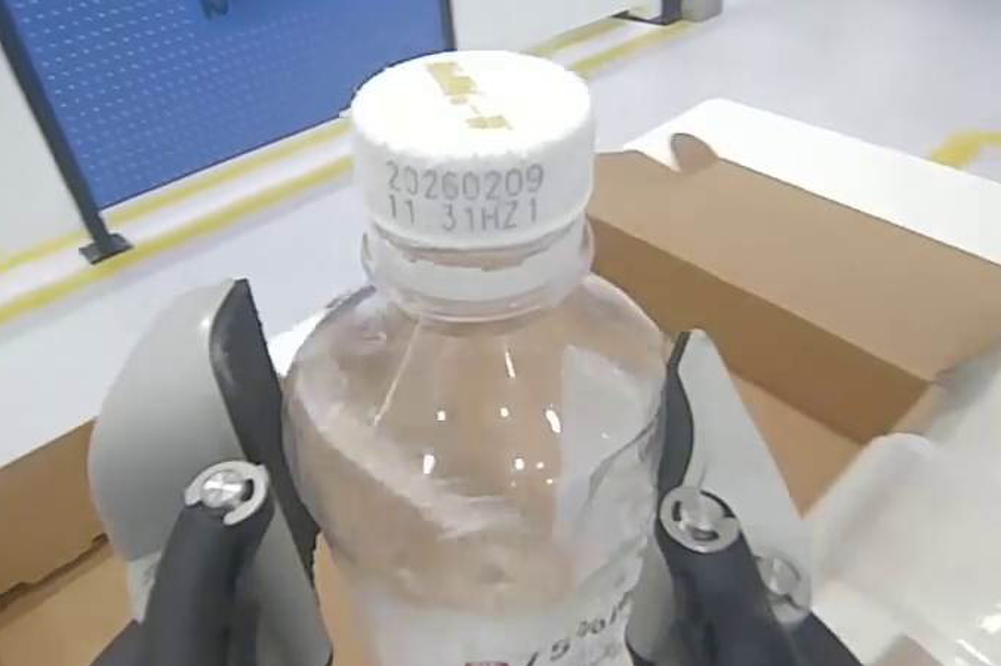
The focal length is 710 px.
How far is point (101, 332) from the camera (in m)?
1.894
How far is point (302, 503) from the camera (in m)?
0.114
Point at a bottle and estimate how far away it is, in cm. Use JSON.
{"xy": [468, 492], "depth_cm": 10.1}
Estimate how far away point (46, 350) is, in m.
1.851
